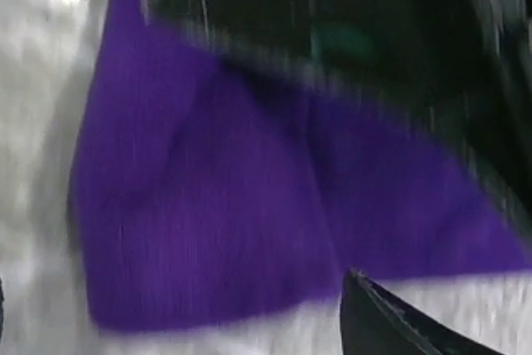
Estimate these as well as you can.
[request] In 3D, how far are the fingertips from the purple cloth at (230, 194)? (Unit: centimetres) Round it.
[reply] 5 cm
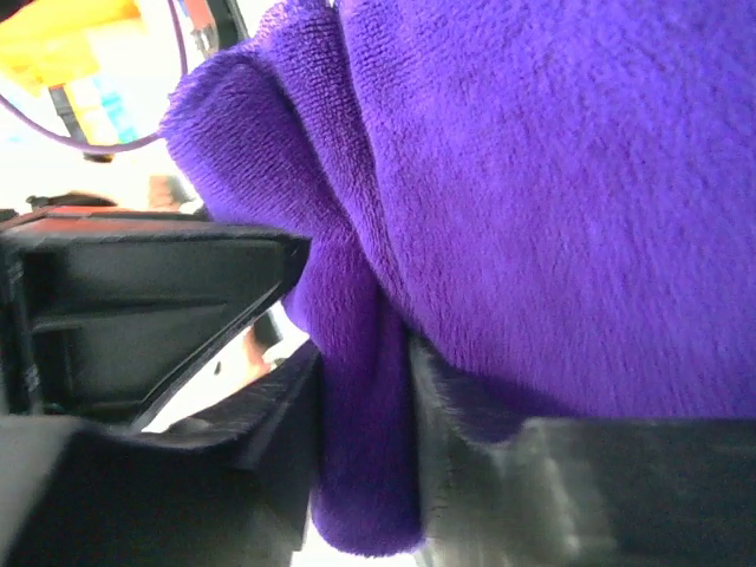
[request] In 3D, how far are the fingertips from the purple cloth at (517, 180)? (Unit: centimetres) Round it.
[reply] 8 cm
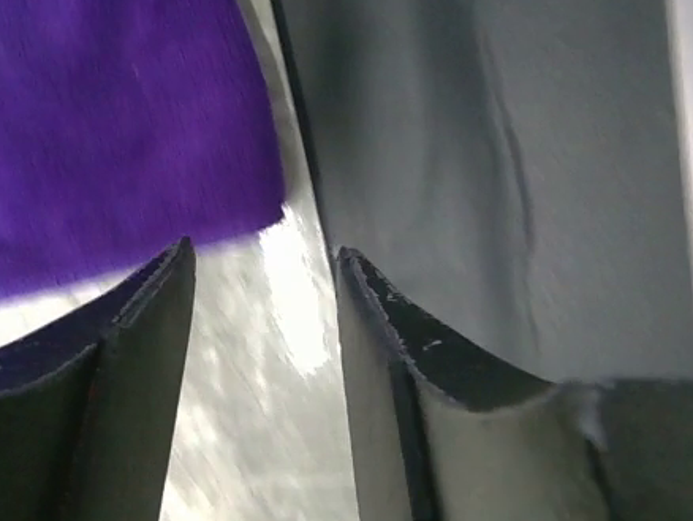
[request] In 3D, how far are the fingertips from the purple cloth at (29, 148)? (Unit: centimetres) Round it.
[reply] 11 cm
